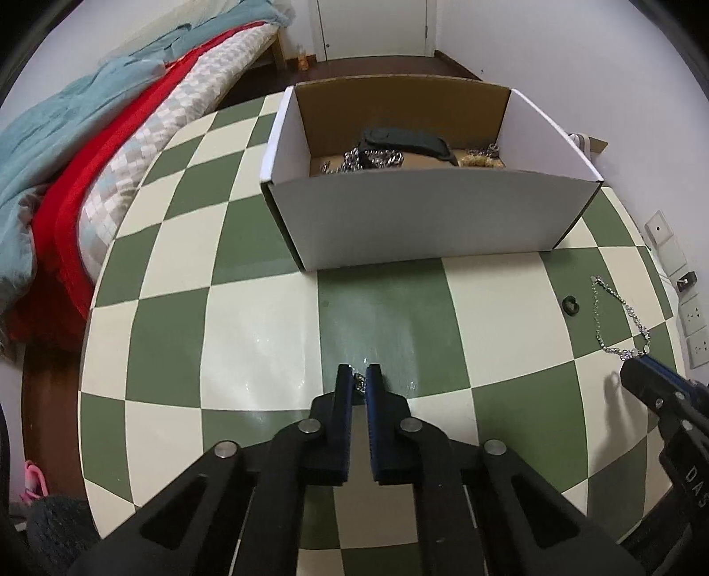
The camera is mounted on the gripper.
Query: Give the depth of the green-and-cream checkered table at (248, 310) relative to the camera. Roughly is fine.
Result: Approx. 16 cm.
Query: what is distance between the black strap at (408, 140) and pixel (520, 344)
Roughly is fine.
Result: Approx. 13 cm.
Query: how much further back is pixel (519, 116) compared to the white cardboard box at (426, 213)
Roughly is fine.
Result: Approx. 3 cm.
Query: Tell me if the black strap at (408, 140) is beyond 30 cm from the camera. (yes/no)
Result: No.
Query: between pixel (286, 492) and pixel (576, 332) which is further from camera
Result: Pixel (576, 332).
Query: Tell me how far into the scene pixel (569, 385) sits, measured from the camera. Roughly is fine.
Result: Approx. 12 cm.
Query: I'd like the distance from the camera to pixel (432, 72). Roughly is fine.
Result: Approx. 128 cm.
